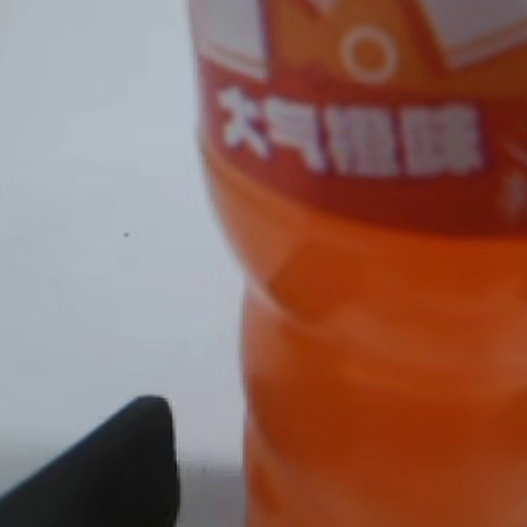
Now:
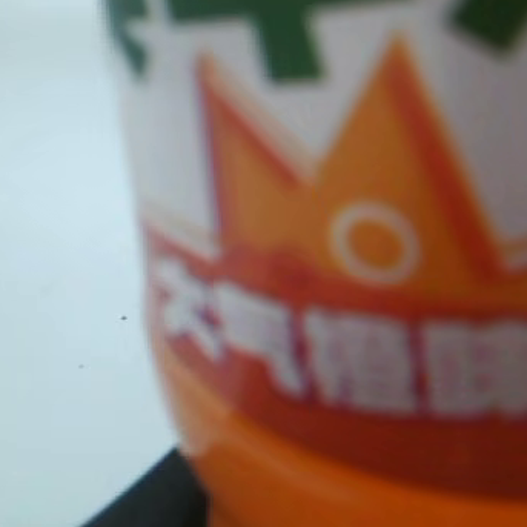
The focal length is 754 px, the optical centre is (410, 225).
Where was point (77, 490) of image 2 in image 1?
[108, 378]
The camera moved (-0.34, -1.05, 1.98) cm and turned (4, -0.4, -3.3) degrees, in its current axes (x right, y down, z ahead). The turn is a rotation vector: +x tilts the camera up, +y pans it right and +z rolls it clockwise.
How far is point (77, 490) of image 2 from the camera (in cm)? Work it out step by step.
Same point in image 1: (108, 378)
Lens distortion: small
Corrected for the turn = (108, 378) rotated by (-4, 0.4, 3.3) degrees = (99, 415)
Parallax in y = 415 - 490 = -75 px
Pixels from centre = 415 - 225 = 190 px
Depth = (focal length × move down - pixels from centre × move ahead) / parallax = (754 × (-1.05) - 190 × 1.98) / (-75) = (-791.7 - 376.2) / (-75) = -1167.9 / (-75) = 15.6 cm
